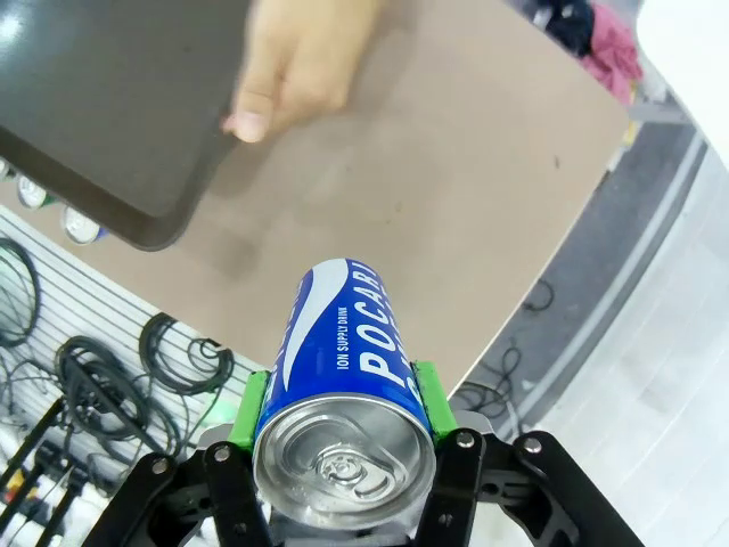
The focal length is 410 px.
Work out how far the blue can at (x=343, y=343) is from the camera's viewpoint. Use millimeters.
about 124 mm
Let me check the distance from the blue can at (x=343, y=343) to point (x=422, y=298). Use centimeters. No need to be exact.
about 44 cm
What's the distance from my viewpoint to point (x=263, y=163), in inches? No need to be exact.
about 19 in
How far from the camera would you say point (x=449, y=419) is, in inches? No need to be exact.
about 4 in
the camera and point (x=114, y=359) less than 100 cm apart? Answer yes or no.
yes
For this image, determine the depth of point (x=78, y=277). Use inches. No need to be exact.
about 26 in
